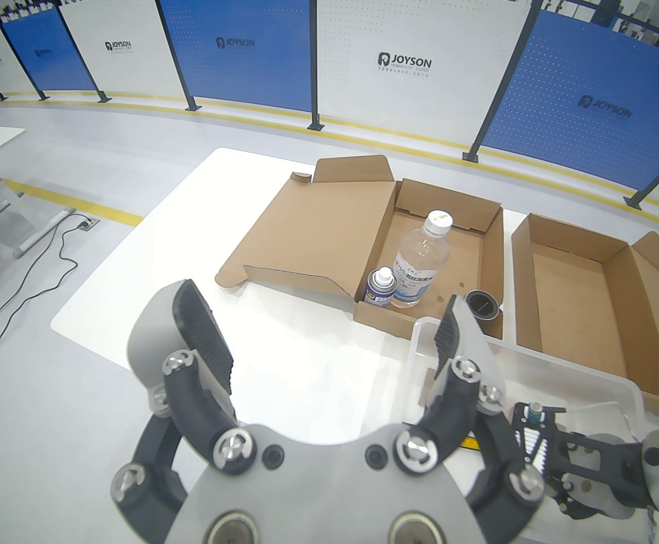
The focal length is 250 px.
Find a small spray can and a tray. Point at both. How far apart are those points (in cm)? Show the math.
Small spray can: pixel (381, 287), depth ≈ 34.2 cm
Tray: pixel (549, 379), depth ≈ 32.5 cm
Offset in the image plane ≈ 26.9 cm
Depth offset = 34.2 - 32.5 = 1.7 cm
Distance = sqrt(offset in the image plane^2 + depth offset^2) = sqrt(26.9^2 + 1.7^2) = 27.0 cm
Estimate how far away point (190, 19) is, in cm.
196.9
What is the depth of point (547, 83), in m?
1.55
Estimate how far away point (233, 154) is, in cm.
69.0
